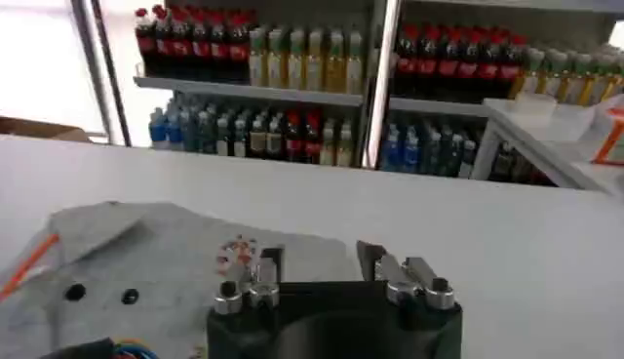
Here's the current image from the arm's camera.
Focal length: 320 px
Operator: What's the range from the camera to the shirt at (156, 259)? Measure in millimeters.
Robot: Approx. 319mm.
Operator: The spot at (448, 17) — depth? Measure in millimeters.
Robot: Approx. 1327mm.
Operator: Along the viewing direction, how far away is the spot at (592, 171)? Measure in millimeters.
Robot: Approx. 581mm.
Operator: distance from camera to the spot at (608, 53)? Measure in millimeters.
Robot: Approx. 1142mm.
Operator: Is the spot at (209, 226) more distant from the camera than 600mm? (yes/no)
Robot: No.
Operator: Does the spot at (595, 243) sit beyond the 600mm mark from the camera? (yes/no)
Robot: No.
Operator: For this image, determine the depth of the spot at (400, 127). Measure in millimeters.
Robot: Approx. 1389mm.
